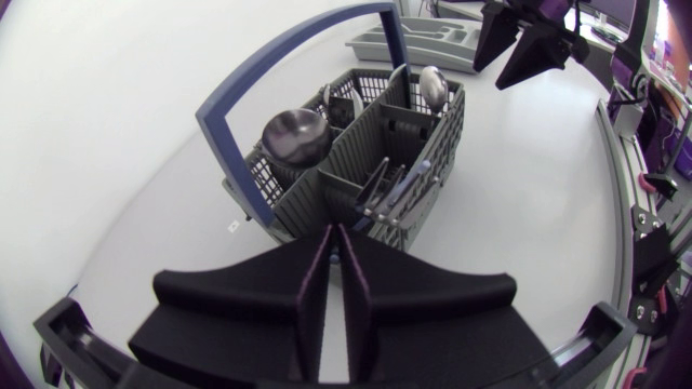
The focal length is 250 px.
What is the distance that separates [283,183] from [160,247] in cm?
30.7

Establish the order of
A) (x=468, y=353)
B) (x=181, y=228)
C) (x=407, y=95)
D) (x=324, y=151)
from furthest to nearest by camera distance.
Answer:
1. (x=181, y=228)
2. (x=407, y=95)
3. (x=324, y=151)
4. (x=468, y=353)

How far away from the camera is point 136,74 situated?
1.320 feet

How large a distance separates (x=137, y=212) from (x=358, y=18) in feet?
3.739

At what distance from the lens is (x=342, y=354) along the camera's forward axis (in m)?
0.187

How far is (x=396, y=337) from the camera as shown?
3.6 centimetres

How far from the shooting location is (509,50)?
1.615ft

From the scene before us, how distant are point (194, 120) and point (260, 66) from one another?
57.8cm

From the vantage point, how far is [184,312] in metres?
0.038

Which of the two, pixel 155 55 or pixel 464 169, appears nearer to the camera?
pixel 464 169

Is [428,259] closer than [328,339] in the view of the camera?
No

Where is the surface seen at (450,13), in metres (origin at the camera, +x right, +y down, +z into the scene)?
(0.635, -0.905, 1.031)

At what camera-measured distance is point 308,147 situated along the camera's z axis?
0.141m

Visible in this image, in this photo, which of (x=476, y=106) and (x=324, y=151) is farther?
(x=476, y=106)

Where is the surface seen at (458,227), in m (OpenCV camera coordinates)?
(0.136, 0.056, 0.243)

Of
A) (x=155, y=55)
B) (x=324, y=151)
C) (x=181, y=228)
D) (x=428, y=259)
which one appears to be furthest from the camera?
(x=155, y=55)

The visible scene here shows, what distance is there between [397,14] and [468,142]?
21.1 centimetres

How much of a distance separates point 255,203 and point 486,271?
22.3 centimetres

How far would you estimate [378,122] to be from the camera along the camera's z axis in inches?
9.74

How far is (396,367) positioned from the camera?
0.093 ft

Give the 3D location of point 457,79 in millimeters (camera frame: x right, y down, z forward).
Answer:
(254, -202, 437)

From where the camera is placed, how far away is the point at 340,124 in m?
0.276

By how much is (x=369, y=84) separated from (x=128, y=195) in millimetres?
626
